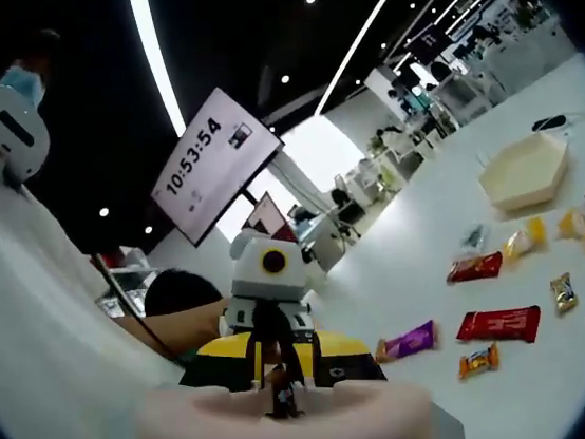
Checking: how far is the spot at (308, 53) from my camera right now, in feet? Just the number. 10.3
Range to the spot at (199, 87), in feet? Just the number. 7.8
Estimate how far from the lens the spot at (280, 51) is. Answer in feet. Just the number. 9.0
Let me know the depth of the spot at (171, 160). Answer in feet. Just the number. 2.7
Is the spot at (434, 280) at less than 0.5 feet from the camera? no
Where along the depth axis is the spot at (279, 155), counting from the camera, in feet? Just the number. 17.2
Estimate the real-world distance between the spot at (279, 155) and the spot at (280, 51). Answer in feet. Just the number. 8.9
